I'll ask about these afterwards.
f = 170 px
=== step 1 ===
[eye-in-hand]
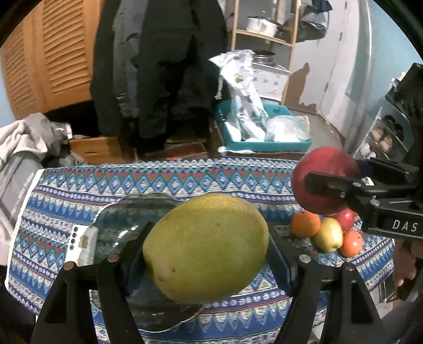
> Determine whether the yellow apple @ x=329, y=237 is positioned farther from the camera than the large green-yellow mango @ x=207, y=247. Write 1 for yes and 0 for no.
1
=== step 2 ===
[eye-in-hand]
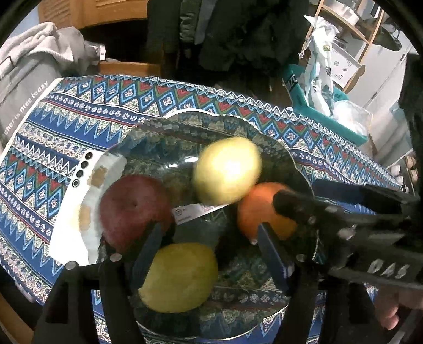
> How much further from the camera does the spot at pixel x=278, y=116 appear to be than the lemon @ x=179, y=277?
17.3 cm
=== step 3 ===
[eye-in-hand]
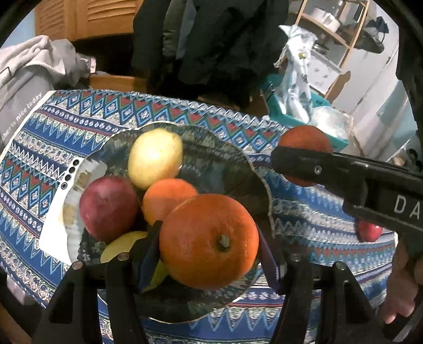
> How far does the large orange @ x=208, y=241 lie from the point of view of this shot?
7.6 cm
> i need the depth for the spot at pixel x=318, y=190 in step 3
28.5 cm
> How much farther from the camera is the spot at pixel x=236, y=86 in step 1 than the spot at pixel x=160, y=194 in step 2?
33.4 cm
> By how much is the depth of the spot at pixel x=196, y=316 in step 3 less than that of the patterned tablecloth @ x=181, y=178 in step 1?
26.5 cm
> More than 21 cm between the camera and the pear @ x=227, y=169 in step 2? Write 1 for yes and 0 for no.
0
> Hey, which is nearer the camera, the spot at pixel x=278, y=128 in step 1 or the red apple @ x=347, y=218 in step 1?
The red apple @ x=347, y=218 in step 1
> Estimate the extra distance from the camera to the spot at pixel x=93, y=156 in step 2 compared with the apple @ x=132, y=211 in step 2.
7.0 cm
